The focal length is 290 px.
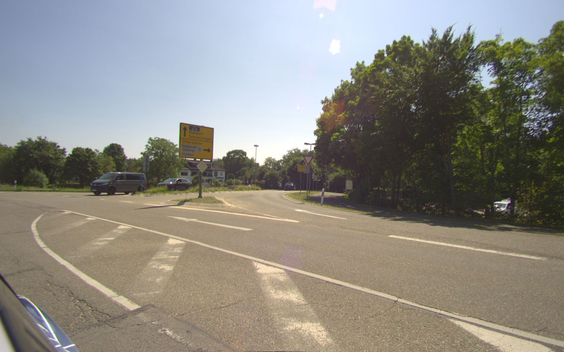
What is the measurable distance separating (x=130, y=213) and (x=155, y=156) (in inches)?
2127

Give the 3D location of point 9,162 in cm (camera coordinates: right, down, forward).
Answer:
(-5530, -261, 6051)

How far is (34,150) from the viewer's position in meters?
62.6

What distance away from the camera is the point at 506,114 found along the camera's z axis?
50.3 ft

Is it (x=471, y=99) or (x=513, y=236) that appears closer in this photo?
(x=513, y=236)

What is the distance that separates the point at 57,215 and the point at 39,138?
69.6 metres

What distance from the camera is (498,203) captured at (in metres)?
17.0

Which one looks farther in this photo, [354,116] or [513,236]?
[354,116]

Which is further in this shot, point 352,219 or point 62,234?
point 352,219

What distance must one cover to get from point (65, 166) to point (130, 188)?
53796 millimetres

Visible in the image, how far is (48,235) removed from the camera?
742 centimetres

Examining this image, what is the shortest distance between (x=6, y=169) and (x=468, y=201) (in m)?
79.7

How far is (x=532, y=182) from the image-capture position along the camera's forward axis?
572 inches

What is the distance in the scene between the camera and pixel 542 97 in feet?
47.6

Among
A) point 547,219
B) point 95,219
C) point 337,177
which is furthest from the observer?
point 337,177

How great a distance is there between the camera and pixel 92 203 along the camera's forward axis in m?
16.5

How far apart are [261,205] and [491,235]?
9956mm

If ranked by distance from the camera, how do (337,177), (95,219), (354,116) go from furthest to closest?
1. (337,177)
2. (354,116)
3. (95,219)

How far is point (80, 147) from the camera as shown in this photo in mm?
66034

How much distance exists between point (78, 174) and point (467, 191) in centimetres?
7183

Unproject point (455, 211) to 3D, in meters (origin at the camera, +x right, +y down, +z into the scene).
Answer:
(11.55, 2.31, 19.05)

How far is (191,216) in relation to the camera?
416 inches

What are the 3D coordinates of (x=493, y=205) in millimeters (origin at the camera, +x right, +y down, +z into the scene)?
(12546, 1733, 17031)
